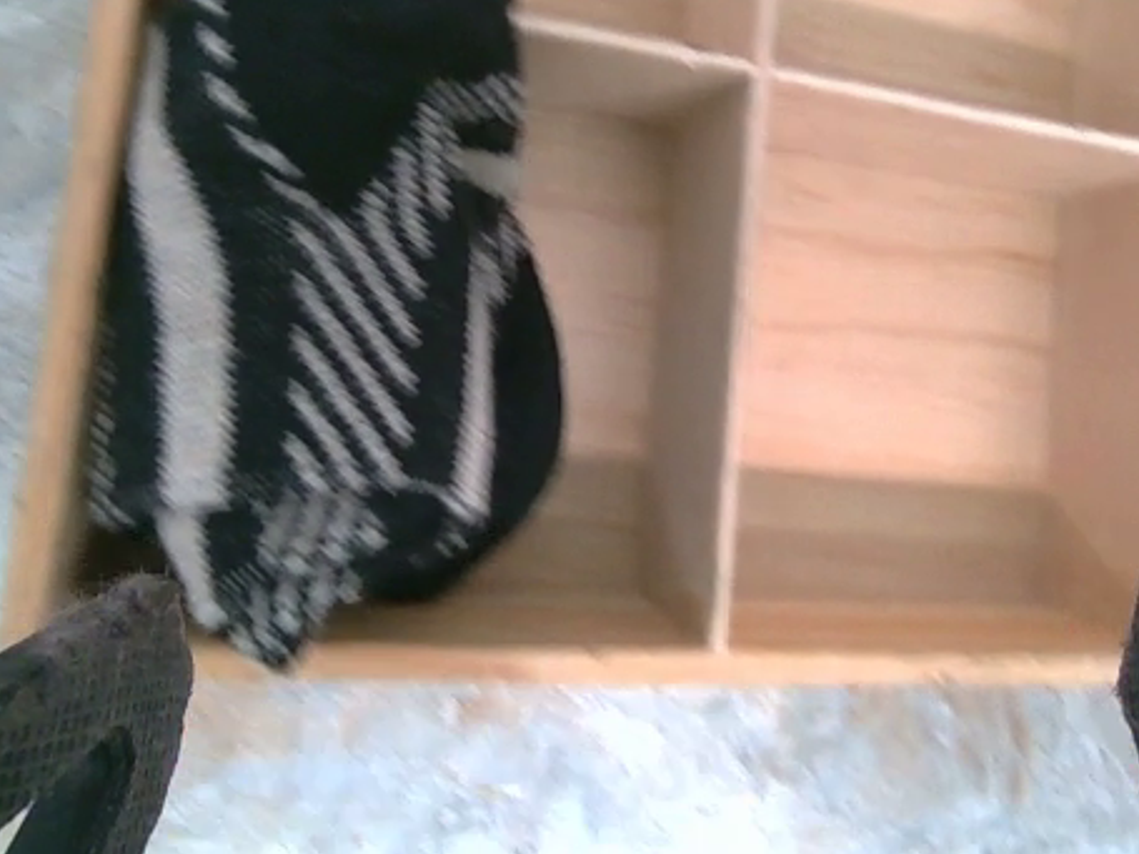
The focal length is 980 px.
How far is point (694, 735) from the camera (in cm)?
22.7
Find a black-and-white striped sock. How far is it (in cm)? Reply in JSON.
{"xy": [321, 281], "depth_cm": 15.1}
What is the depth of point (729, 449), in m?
0.18
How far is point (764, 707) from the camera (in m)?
0.23
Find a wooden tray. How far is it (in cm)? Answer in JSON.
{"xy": [712, 334], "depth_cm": 19.3}
